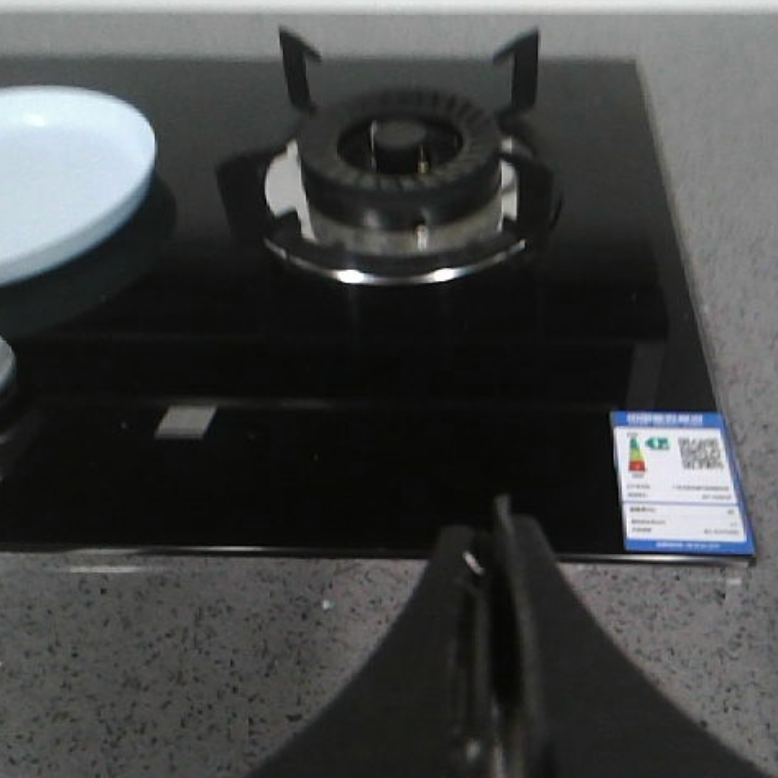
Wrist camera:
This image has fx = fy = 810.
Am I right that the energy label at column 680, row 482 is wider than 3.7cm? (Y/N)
Y.

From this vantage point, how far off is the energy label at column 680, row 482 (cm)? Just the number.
31.2

